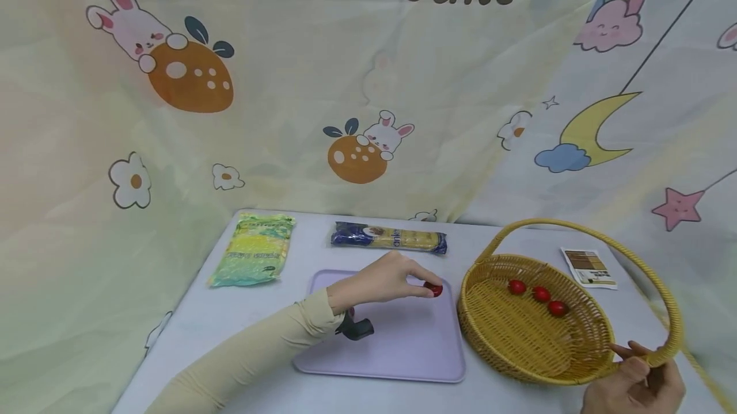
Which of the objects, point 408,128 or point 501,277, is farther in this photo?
point 501,277

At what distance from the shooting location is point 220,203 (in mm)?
671

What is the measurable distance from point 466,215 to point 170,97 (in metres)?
0.71

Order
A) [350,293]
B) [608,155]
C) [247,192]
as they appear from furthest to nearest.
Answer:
[247,192], [608,155], [350,293]

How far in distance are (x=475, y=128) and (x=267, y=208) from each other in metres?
0.56

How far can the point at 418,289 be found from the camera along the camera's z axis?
1.384ft

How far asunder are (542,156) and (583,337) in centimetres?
39.9

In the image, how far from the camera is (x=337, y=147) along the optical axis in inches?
22.45

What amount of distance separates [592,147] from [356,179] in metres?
0.49

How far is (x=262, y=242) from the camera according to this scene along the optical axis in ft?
2.07

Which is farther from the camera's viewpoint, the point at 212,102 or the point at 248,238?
the point at 248,238

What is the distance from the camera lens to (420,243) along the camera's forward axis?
0.66 metres

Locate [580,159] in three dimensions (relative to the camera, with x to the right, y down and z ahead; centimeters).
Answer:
(45.0, -11.0, 56.7)

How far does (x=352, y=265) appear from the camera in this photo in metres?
0.61

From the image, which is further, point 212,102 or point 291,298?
point 291,298

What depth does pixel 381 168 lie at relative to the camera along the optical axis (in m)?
0.58

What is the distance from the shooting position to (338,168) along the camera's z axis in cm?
60.8

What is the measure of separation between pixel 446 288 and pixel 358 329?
255 millimetres

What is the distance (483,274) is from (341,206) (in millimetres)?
386

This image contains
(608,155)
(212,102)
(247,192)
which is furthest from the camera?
(247,192)

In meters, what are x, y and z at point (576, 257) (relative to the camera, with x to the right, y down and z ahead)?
(0.516, 0.139, 0.661)

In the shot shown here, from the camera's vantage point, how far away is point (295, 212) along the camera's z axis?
732 millimetres

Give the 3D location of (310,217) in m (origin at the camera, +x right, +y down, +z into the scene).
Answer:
(-0.151, 0.034, 0.719)
